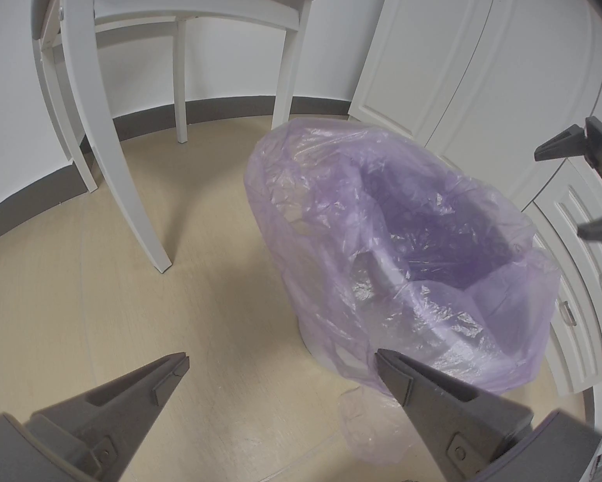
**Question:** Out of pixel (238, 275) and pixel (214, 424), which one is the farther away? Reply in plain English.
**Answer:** Between pixel (214, 424) and pixel (238, 275), the one that lies farther from the camera is pixel (238, 275).

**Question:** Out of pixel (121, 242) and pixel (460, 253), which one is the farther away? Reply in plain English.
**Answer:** Between pixel (460, 253) and pixel (121, 242), the one that lies farther from the camera is pixel (121, 242).

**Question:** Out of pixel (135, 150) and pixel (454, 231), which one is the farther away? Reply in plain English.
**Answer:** Between pixel (454, 231) and pixel (135, 150), the one that lies farther from the camera is pixel (135, 150).

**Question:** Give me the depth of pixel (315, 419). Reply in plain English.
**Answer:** From the lens, pixel (315, 419) is about 8.8 in away.

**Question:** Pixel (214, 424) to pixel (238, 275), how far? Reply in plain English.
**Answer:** distance from pixel (214, 424) to pixel (238, 275) is roughly 9.3 in

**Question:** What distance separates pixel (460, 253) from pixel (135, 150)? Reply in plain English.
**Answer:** Measured point to point, pixel (460, 253) and pixel (135, 150) are 33.7 in apart.

